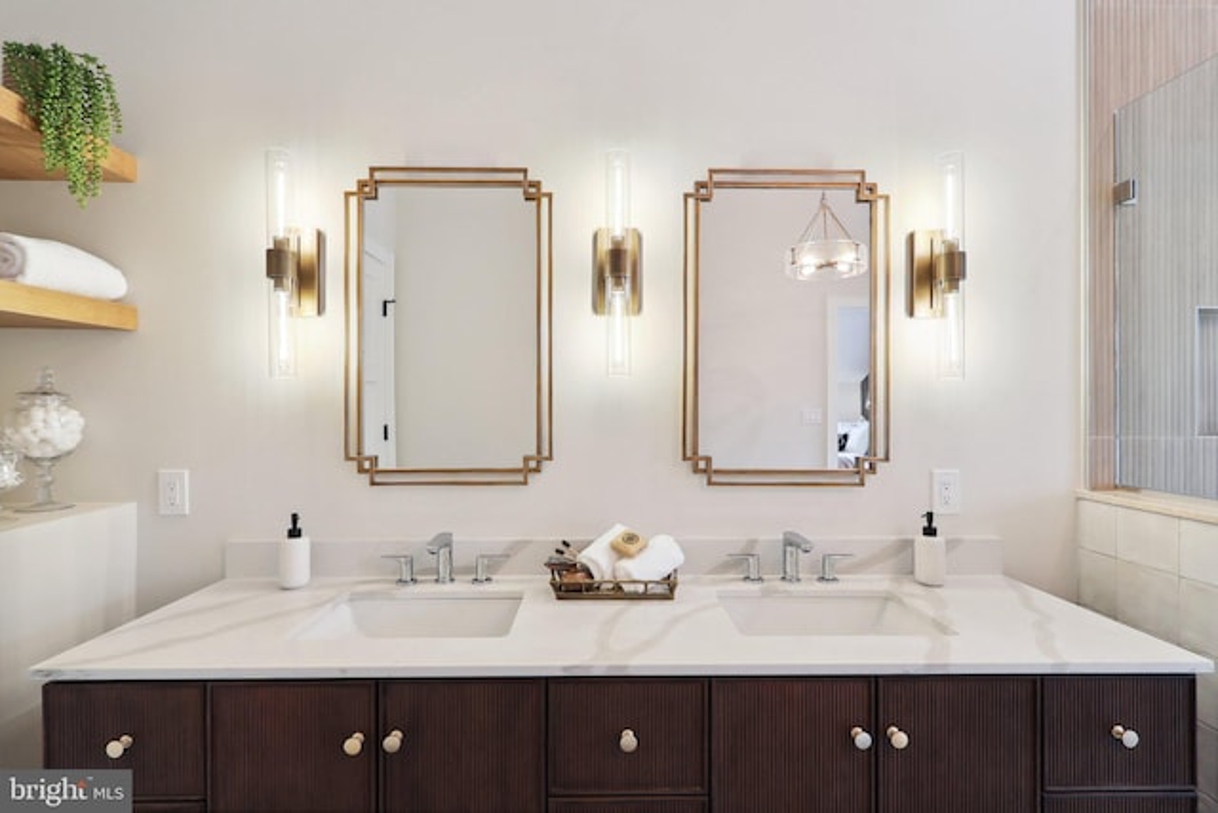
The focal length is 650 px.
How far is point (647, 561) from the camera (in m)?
1.64
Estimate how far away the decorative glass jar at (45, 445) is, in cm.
164.5
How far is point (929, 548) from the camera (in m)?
1.74
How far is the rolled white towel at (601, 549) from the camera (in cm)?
164.3
